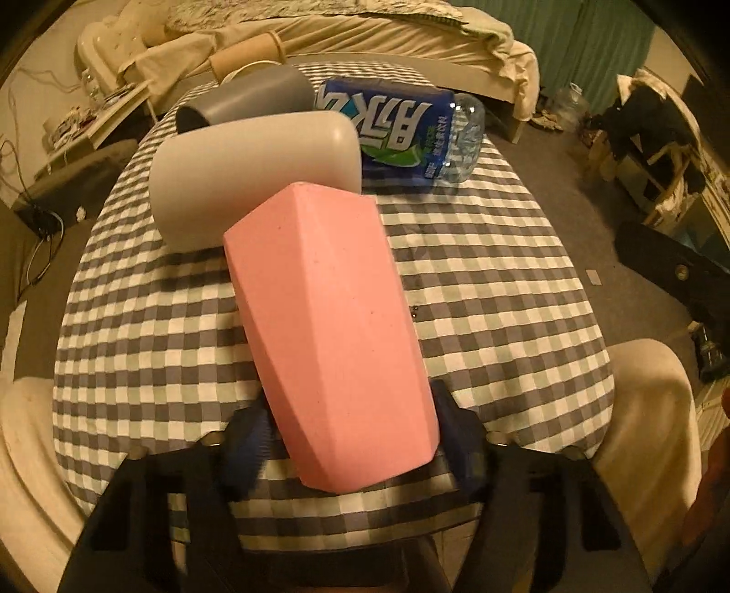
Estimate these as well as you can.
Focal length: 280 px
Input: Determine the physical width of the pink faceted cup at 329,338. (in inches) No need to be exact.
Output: Roughly 2 in.
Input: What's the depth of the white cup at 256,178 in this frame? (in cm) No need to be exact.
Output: Roughly 11 cm.
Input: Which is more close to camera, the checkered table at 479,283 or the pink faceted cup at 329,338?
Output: The pink faceted cup.
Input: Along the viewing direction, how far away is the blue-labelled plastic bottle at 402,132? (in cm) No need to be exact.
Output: Roughly 15 cm.
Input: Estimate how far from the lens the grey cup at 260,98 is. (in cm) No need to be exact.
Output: Roughly 15 cm.
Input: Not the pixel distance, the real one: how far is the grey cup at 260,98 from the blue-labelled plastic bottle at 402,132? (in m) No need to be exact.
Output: Roughly 0.11 m.
